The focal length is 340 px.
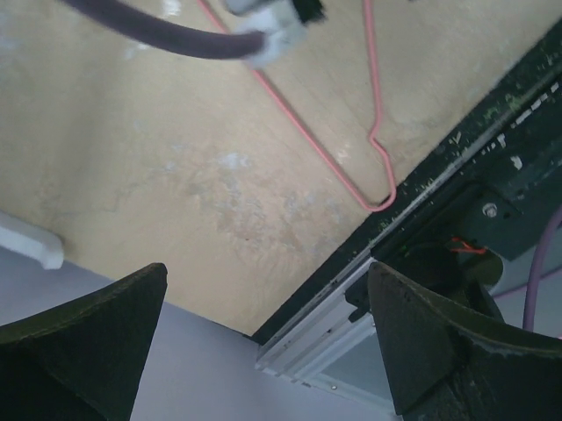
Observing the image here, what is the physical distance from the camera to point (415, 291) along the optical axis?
0.10 meters

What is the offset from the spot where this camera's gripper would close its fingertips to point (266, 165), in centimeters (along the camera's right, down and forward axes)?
(-1.0, -7.1, 18.0)

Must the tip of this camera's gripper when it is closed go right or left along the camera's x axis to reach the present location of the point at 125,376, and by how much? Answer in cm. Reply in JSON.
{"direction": "left", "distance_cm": 4.3}

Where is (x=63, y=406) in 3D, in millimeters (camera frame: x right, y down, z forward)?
(-52, 45, 79)

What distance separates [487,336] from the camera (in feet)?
0.23

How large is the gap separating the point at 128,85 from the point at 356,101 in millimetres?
195

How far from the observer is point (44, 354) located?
0.237 feet

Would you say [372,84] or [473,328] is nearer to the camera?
[473,328]

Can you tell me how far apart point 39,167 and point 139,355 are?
308mm

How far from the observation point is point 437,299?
99mm

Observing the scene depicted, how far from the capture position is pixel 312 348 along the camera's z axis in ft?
1.59

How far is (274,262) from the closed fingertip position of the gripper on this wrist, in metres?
0.26

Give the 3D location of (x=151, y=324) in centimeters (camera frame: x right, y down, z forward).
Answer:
(-5.2, 4.3, 13.1)

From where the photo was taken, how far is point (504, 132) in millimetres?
297

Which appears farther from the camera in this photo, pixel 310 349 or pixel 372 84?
pixel 310 349

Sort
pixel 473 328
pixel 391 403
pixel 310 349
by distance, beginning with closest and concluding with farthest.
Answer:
pixel 473 328 < pixel 310 349 < pixel 391 403

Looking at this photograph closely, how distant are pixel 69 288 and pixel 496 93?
515mm

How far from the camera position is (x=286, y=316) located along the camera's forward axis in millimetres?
460

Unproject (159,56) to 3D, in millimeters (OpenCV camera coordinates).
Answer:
(-102, -127, 274)

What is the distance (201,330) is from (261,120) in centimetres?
32.8

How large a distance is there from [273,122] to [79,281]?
1.086 feet

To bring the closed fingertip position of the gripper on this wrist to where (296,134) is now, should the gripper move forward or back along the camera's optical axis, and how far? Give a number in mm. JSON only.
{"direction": "forward", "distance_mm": 161}

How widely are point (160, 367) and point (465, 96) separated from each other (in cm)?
45.0

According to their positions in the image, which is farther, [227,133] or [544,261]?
[544,261]

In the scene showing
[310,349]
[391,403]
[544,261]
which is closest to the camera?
[544,261]

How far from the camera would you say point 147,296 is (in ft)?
0.42

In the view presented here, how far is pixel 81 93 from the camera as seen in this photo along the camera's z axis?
0.964ft
